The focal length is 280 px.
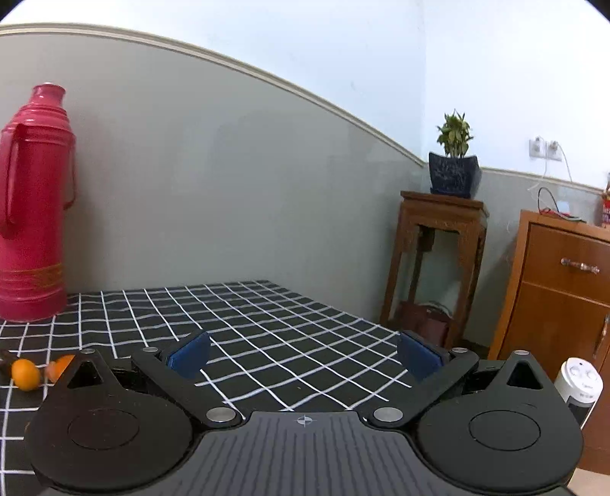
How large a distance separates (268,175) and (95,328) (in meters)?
0.560

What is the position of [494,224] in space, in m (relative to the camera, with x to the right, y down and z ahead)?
(0.863, -0.182, 1.079)

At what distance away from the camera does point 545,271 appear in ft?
2.107

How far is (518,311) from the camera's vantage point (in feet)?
2.320

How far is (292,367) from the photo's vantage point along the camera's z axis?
0.348m

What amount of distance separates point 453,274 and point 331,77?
100.0 centimetres

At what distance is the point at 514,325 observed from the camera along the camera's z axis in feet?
2.339

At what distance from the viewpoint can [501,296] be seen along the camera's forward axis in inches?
41.73

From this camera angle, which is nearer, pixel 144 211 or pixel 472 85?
pixel 144 211

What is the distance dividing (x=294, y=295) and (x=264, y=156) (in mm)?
365

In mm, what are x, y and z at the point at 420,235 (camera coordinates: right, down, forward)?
(526, -131, 1210)

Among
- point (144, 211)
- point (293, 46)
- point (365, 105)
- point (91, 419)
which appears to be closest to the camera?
point (91, 419)

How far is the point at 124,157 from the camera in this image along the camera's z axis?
467 millimetres

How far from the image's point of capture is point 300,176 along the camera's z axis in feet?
2.640

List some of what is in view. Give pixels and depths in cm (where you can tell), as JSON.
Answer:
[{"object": "cabinet", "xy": [561, 290]}, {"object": "potted plant", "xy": [454, 160], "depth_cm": 91.0}]

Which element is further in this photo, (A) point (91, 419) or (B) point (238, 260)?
(B) point (238, 260)

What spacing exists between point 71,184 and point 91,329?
27.6cm

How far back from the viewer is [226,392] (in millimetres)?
273
